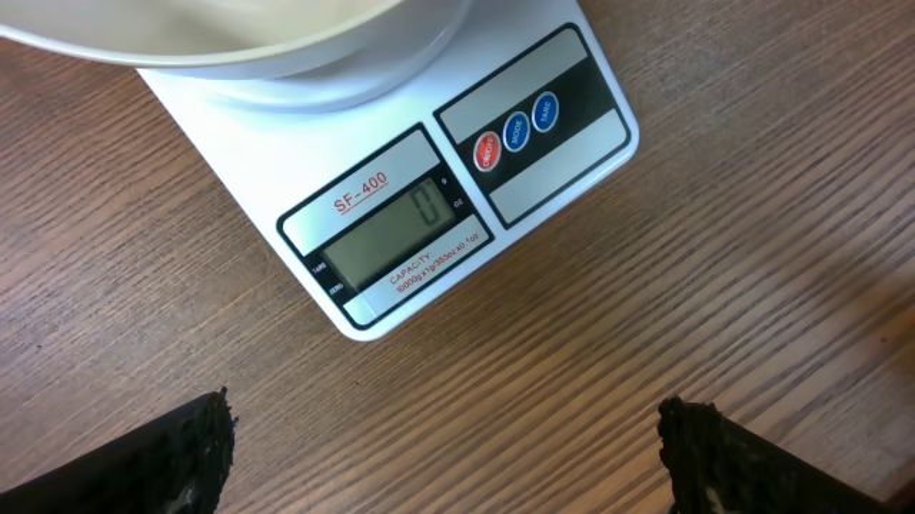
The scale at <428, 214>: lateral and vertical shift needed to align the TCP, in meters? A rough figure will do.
The offset is 0.01m to the left and 0.01m up.
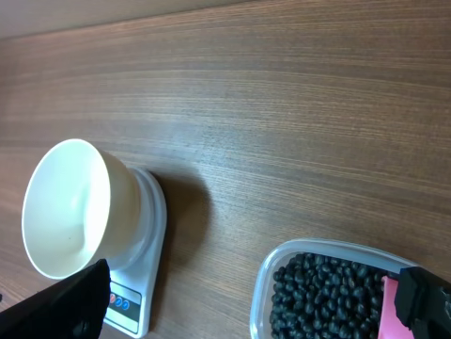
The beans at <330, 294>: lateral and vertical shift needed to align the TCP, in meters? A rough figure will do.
The offset is 0.06m to the right and 0.13m down.
